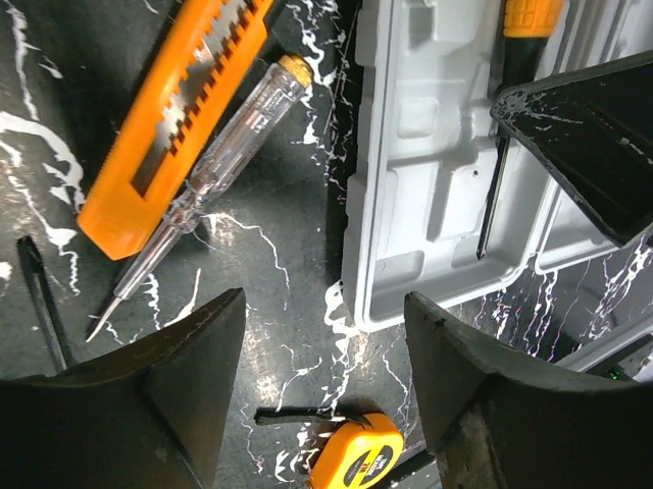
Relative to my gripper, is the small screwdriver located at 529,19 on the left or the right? right
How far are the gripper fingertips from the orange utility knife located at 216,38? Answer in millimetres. 94
